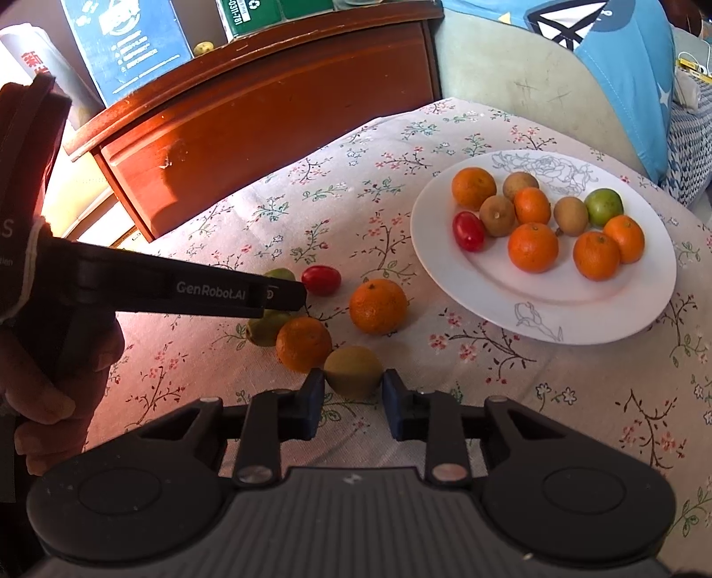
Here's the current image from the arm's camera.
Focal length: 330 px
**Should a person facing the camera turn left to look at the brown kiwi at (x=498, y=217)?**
Yes.

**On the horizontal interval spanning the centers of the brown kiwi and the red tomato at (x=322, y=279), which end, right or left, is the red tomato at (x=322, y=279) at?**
Left.

